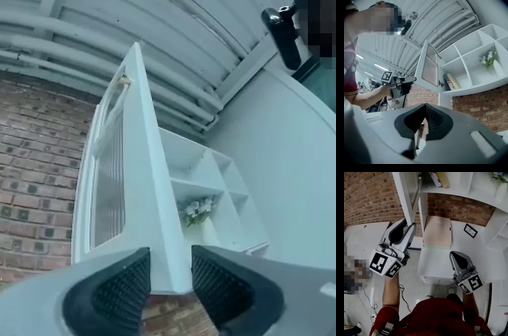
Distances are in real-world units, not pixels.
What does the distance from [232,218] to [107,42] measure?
4.380ft

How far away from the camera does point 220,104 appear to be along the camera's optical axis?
1.402 metres

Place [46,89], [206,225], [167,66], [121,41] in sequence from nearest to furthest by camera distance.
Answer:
[206,225], [46,89], [121,41], [167,66]

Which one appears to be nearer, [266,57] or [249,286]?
[249,286]

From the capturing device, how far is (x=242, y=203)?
3.172 feet

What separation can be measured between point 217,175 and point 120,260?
2.780 feet

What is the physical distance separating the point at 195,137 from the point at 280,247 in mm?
1377

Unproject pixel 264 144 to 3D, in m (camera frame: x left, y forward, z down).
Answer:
(-0.869, 1.244, -0.220)

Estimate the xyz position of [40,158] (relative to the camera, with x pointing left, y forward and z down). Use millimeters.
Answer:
(617, 606, -52)

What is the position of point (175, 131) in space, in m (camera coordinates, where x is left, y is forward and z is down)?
(-0.079, 1.550, -0.382)

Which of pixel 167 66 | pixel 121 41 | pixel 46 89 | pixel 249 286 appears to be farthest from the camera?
pixel 167 66

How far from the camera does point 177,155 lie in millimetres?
944

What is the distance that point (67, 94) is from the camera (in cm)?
94.7

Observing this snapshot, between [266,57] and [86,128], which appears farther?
[266,57]

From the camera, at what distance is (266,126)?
1248 millimetres

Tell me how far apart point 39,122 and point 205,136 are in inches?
66.52

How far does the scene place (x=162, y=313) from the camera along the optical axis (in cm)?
50.9

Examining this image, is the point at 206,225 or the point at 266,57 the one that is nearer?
the point at 206,225

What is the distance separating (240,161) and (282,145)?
0.424 m

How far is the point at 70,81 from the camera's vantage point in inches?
39.33

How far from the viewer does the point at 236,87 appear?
147.9cm

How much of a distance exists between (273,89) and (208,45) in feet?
2.503

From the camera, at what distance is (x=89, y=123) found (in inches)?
36.41
